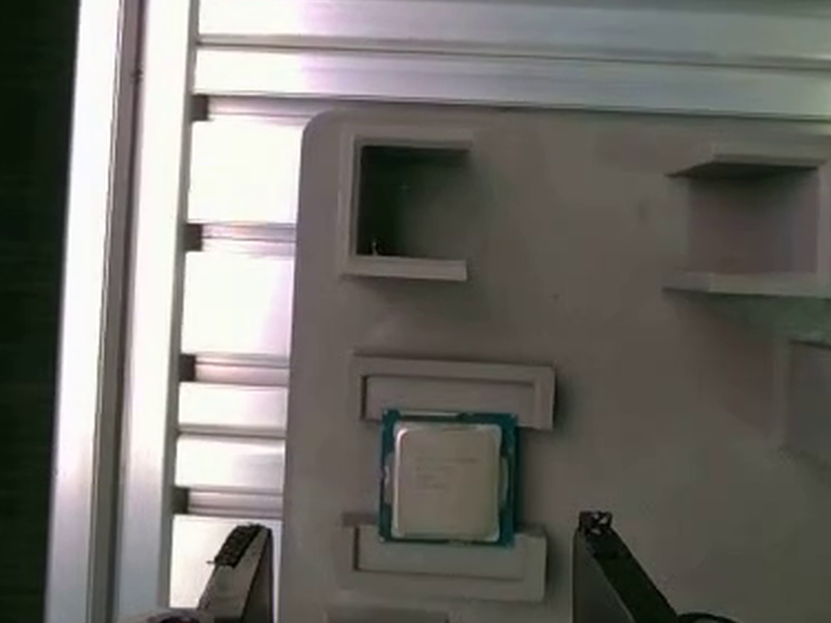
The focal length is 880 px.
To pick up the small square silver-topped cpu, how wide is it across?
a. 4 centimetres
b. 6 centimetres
a
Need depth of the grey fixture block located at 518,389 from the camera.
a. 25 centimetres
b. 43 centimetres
a
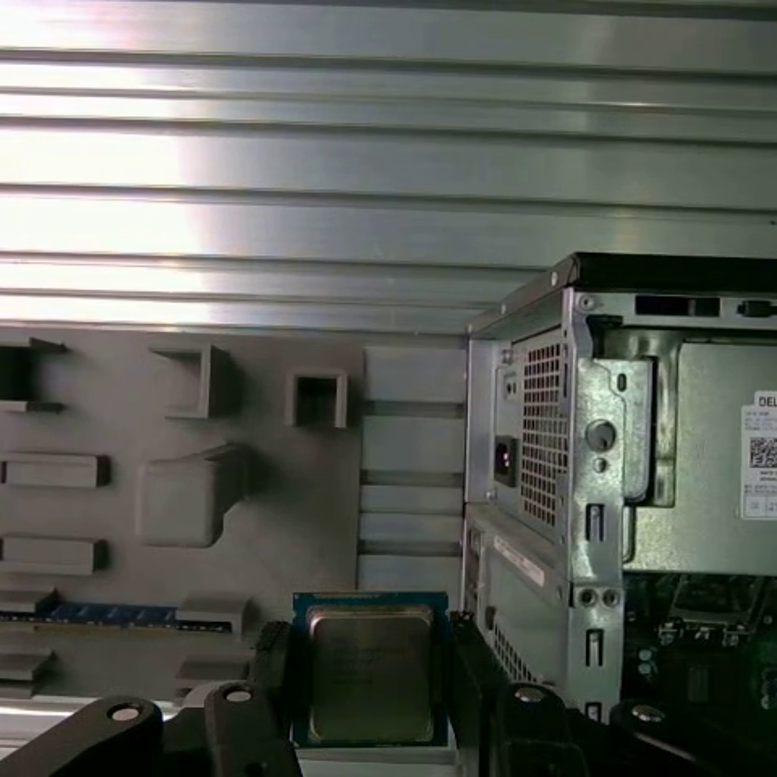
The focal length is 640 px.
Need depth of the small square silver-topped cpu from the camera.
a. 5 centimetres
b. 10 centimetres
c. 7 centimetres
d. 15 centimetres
d
